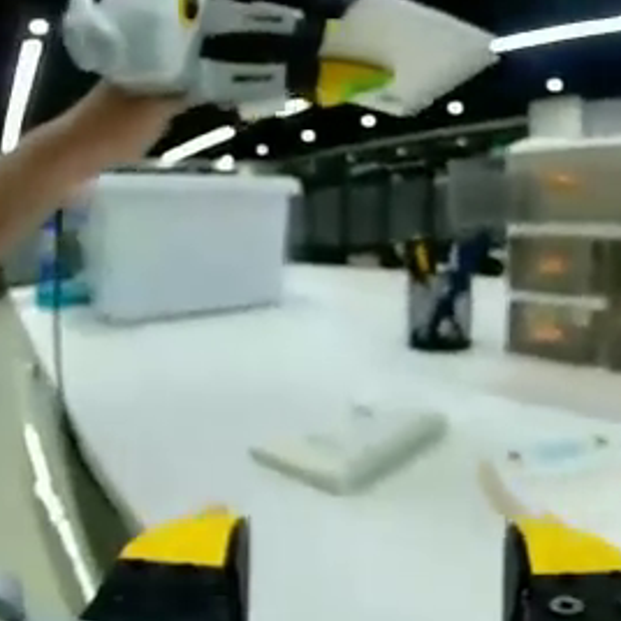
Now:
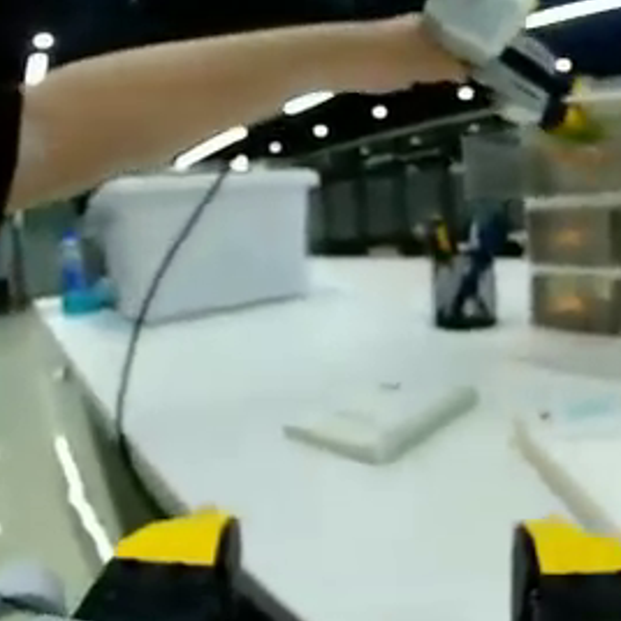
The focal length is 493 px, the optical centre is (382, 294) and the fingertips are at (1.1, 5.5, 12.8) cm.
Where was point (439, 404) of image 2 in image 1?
[407, 432]
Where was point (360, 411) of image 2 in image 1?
[327, 435]
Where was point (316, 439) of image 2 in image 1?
[280, 464]
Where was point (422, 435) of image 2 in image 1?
[389, 466]
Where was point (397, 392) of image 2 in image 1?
[366, 417]
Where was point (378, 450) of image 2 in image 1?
[343, 480]
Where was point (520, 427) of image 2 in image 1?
[487, 467]
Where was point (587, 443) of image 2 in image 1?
[555, 487]
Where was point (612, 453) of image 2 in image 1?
[581, 496]
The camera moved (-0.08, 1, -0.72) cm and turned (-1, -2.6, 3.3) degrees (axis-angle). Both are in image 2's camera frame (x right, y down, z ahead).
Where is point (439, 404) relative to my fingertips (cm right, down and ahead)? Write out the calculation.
Same point in image 1: (407, 432)
Lens distortion: too large to triangulate
Depth ≈ 31.3 cm
Right of the camera = (x - centre x) × depth / focal length = (439 - 382) × 31.3 / 493 = 3.6 cm
Down from the camera = (y - centre y) × depth / focal length = (404 - 294) × 31.3 / 493 = 7.0 cm
Offset = (right, down, depth) - fingertips = (3.6, 7.0, 31.3) - (1.1, 5.5, 12.8) = (2.5, 1.5, 18.5) cm
Between the fingers? no
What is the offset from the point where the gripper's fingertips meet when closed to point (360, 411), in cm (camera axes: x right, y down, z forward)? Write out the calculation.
Same point in image 1: (327, 435)
Lens distortion: too large to triangulate
Depth ≈ 31.6 cm
Right of the camera ≈ -1.4 cm
Down from the camera ≈ 7.7 cm
Offset = (right, down, depth) - fingertips = (-1.4, 7.7, 31.6) - (1.1, 5.5, 12.8) = (-2.5, 2.2, 18.8) cm
Between the fingers? no
